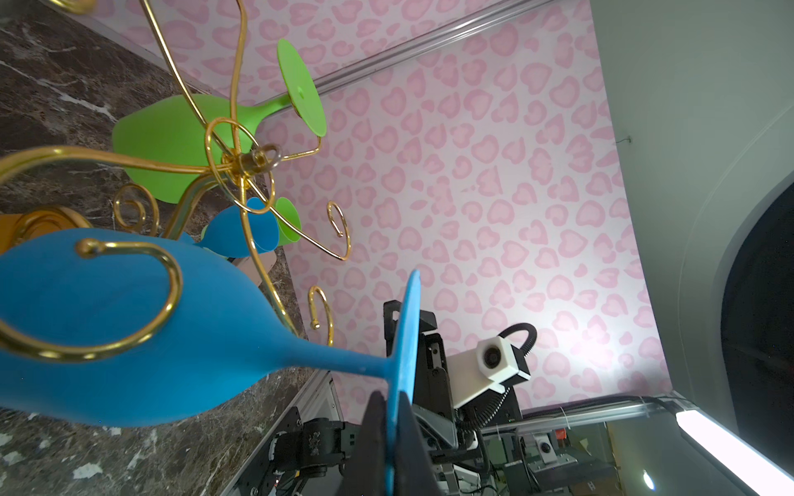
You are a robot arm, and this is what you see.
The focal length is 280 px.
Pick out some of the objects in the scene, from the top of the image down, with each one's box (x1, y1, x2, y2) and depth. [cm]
green plastic wine glass: [112, 39, 327, 203]; 23.5 cm
blue cup: [196, 198, 280, 258]; 42.6 cm

